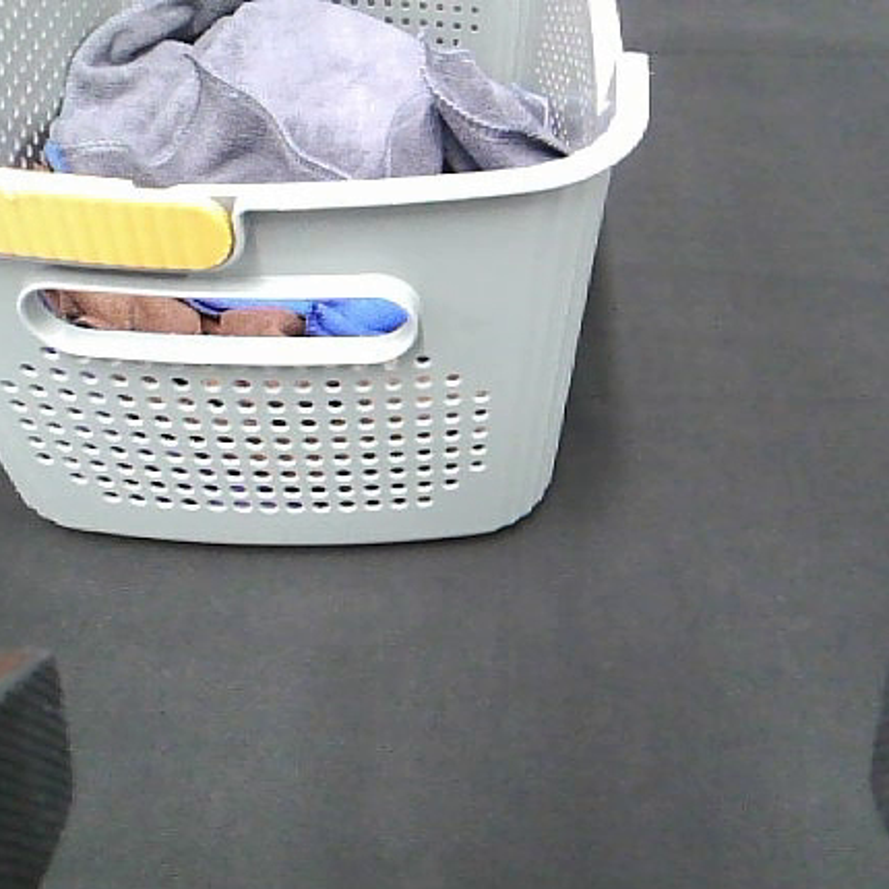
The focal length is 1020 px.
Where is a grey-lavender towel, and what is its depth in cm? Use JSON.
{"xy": [292, 94], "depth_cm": 50.1}
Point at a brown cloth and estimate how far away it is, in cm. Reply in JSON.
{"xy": [154, 315], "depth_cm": 43.3}
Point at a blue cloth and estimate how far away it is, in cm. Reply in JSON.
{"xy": [356, 319], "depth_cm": 42.6}
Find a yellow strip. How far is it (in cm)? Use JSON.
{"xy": [21, 207], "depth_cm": 27.7}
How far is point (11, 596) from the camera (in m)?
0.41
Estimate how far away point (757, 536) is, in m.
0.44
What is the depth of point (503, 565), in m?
0.43
